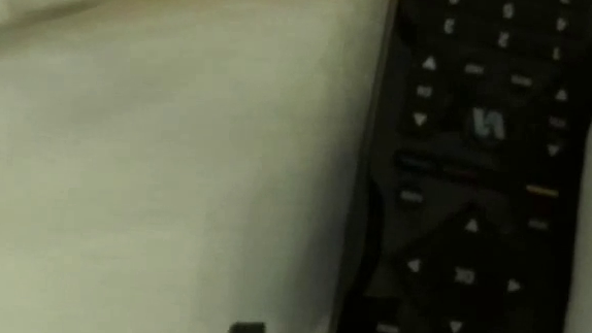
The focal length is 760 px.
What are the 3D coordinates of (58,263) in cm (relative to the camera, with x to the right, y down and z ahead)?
(-5.2, 2.2, 16.7)

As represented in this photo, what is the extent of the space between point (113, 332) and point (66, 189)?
0.033 meters

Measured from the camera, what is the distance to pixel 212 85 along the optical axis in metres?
0.175

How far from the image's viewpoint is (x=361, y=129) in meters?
0.180

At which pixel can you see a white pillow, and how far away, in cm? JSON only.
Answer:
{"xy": [80, 215], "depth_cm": 16.8}

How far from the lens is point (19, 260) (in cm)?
16.7

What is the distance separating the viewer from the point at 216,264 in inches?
6.66

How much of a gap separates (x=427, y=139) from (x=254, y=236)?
1.77 inches

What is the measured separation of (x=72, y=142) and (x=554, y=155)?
10.8cm

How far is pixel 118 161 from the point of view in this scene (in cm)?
17.0

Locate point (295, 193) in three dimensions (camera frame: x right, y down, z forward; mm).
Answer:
(0, 6, 174)

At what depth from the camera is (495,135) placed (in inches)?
6.79

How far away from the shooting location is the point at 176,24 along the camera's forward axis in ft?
0.591

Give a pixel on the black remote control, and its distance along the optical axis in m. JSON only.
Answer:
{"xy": [466, 207], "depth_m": 0.169}

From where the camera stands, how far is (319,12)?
0.606 ft

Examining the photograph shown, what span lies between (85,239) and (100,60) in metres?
0.040
